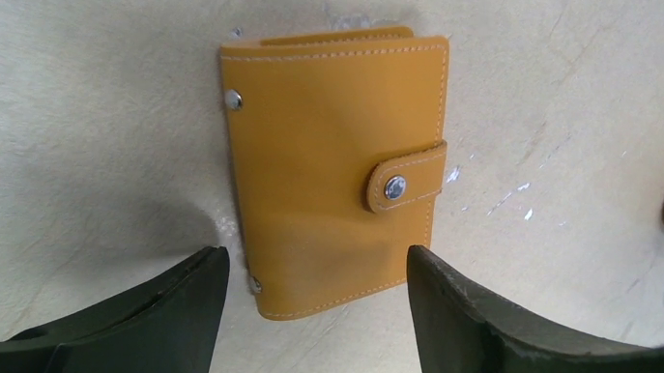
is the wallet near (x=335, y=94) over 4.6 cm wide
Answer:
yes
